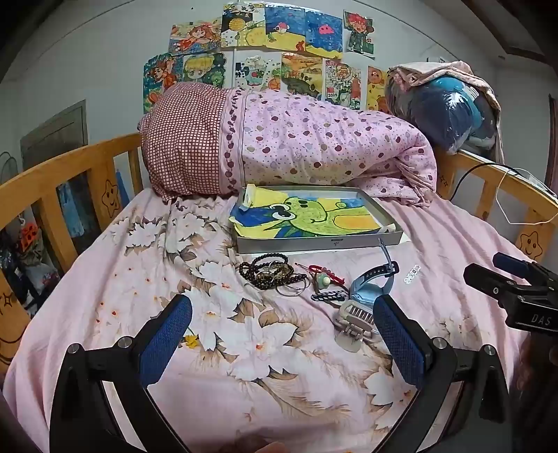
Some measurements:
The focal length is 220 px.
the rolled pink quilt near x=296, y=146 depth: 508 mm
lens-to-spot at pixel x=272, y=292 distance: 297 mm
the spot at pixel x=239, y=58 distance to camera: 874 mm
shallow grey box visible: yes
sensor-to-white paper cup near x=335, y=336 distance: no white paper cup in this image
